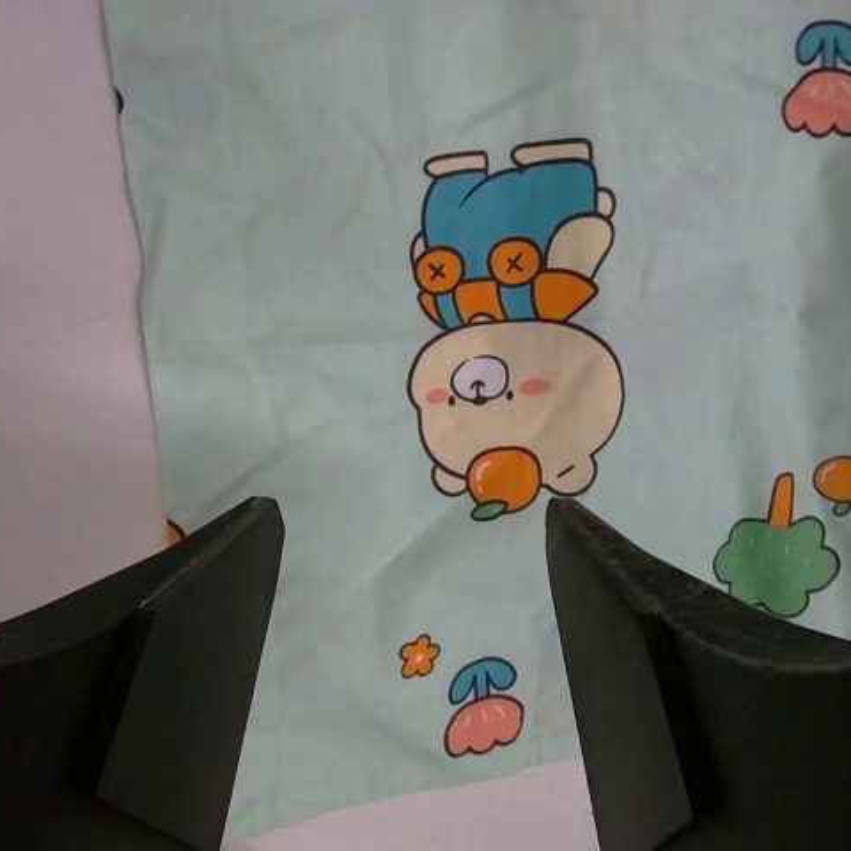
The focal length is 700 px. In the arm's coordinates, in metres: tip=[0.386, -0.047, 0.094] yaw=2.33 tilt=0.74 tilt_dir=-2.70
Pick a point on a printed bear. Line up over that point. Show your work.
Printed bear: at (511, 382)
Going straight down, the gripper lands at: (351, 440)
Error right in the picture ~ 0.054 m
Error up in the picture ~ 0.018 m
Picture right, in the arm's axes = (cos(yaw), sin(yaw)) = (cos(2.33), sin(2.33)) = (-0.688, 0.725)
Picture up, in the arm's axes = (-sin(yaw), cos(yaw)) = (-0.725, -0.688)
Move = error right * picture right + error up * picture up = 0.054 * (-0.688, 0.725) + 0.018 * (-0.725, -0.688) = (-0.050, 0.027) m
Target = tip + move = (0.386, -0.047) + (-0.050, 0.027) = (0.336, -0.020) m
Distance to move = sqrt((-0.050)**2 + 0.027**2) = 0.057 m
Lined up to begin with (within 0.02 m)? 0.057 >= 0.02, so no
